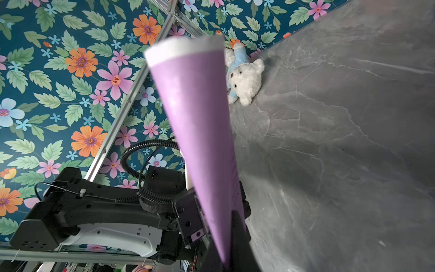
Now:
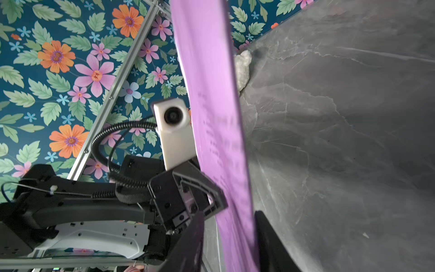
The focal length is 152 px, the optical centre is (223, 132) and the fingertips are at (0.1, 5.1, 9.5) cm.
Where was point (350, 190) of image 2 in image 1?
[366, 199]
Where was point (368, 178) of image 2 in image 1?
[384, 187]
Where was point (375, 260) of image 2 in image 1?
[391, 267]
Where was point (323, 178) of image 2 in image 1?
[338, 186]
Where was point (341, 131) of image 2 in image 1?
[357, 140]
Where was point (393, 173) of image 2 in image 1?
[410, 184]
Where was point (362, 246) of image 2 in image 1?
[378, 254]
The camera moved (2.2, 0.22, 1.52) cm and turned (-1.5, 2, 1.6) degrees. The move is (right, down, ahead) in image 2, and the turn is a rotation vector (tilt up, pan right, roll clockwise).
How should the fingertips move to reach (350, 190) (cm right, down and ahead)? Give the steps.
In image 1: (366, 199)
Lens distortion: small
With the camera's turn undone = (366, 199) rotated by (1.5, -2, -1.6) degrees = (357, 189)
Parallax in x = 357 - 350 = 7 px, too small to triangulate
Depth ≈ 21.5 cm
Right of the camera ≈ 17.9 cm
Down from the camera ≈ 7.8 cm
From the fingertips = (right, down, depth) - fingertips = (17.9, 7.8, 21.5) - (0.1, 5.1, 9.5) = (17.8, 2.7, 12.0) cm
Between the fingers? no
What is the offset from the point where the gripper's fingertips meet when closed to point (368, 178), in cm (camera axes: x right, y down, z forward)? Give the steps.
In image 1: (384, 187)
Lens distortion: small
With the camera's turn undone = (384, 187) rotated by (1.5, -2, -1.6) degrees = (373, 176)
Parallax in x = 373 - 368 = 5 px, too small to triangulate
Depth ≈ 20.6 cm
Right of the camera ≈ 19.5 cm
Down from the camera ≈ 5.9 cm
From the fingertips = (right, down, depth) - fingertips = (19.5, 5.9, 20.6) - (0.1, 5.1, 9.5) = (19.4, 0.8, 11.1) cm
Between the fingers? no
